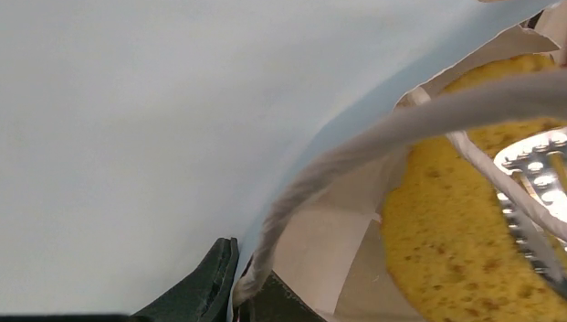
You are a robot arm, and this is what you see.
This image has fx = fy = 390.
Camera-to-point (133, 134) range?
Looks like 9.8 inches.
How far is point (232, 205) from point (133, 134)?
I get 3.1 inches.
Now find how far point (368, 54) is from point (505, 298).
Roughly 6.7 inches in a straight line.
depth of point (505, 298)
7.8 inches, roughly.
Camera-to-point (192, 28) range?
Depth: 10.5 inches.
What's the range from the camera to point (43, 149)?
9.3 inches.
I'd like the distance from the camera to point (53, 105).
The camera is 9.4 inches from point (53, 105).
How far is point (232, 205) from where the picture was taken?
About 10.2 inches.
